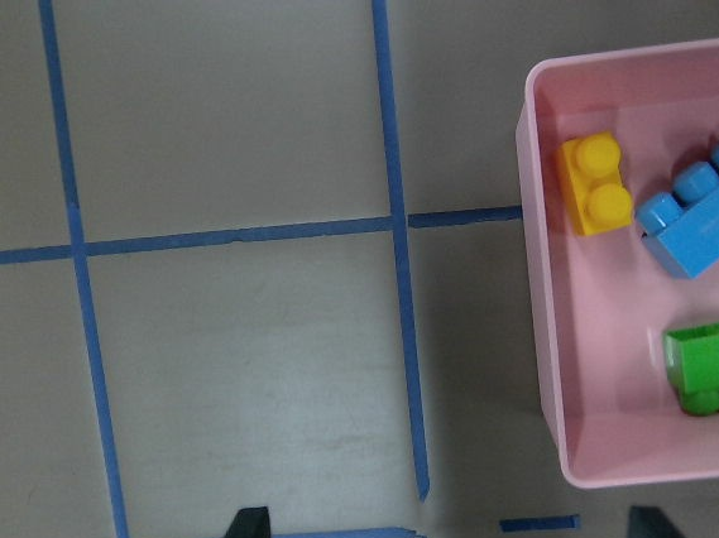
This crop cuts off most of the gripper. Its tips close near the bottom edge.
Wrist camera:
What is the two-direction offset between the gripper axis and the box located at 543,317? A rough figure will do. 7 cm right and 3 cm up, roughly.
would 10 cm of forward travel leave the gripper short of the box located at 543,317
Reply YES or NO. YES.
